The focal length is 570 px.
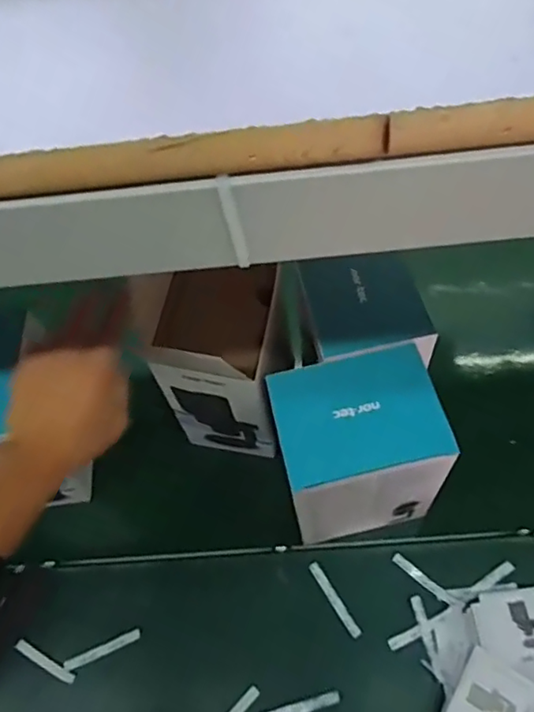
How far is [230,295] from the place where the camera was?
1.986 ft

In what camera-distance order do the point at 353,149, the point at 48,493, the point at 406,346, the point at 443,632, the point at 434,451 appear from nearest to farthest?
the point at 353,149, the point at 48,493, the point at 434,451, the point at 406,346, the point at 443,632

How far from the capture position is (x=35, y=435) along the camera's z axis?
41.2cm

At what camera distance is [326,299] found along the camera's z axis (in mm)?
586

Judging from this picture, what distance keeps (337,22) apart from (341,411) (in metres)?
0.362

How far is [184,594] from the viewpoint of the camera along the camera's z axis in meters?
0.743

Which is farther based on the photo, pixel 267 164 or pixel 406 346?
pixel 406 346

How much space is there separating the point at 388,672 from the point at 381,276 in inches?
16.39

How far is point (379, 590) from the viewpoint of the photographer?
65.7 centimetres

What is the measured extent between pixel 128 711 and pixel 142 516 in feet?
0.719

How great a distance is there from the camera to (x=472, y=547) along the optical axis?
0.668 meters

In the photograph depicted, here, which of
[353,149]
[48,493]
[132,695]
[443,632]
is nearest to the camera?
[353,149]

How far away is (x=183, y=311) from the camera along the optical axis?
1.954ft

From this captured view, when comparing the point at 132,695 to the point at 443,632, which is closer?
the point at 443,632

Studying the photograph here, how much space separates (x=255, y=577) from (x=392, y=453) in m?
0.291

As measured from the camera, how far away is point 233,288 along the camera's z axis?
0.608 m

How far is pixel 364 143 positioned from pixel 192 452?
26.62 inches

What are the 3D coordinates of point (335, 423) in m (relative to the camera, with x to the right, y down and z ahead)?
(0.062, 0.060, 0.522)

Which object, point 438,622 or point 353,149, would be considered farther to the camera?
point 438,622

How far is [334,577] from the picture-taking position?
2.192 feet

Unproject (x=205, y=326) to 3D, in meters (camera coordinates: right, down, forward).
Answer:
(-0.064, -0.031, 0.594)

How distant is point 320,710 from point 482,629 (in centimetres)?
18.7

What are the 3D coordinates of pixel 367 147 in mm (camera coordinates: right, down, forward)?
(28, -58, 157)
